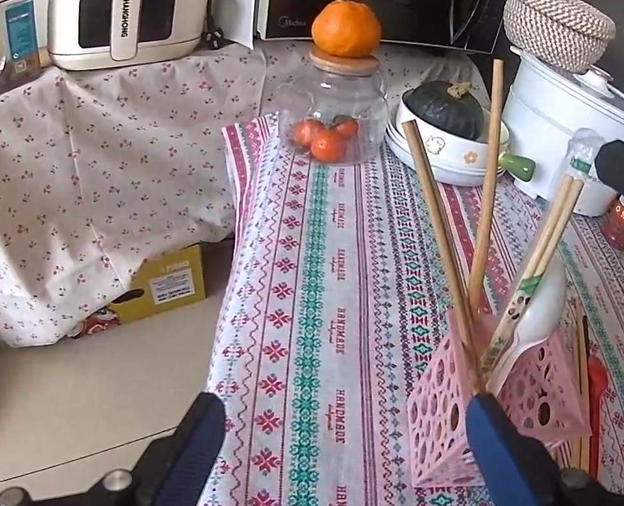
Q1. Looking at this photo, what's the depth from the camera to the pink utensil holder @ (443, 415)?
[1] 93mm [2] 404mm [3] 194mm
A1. 3

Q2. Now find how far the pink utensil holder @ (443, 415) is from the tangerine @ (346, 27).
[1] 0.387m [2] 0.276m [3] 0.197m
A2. 1

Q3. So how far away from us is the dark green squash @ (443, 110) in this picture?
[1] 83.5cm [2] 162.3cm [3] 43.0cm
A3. 3

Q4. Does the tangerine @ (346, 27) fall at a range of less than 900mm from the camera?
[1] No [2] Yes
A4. 2

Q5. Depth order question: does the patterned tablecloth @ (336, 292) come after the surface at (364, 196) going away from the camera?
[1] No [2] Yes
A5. 1

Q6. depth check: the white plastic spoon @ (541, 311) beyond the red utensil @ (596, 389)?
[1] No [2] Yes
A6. 1

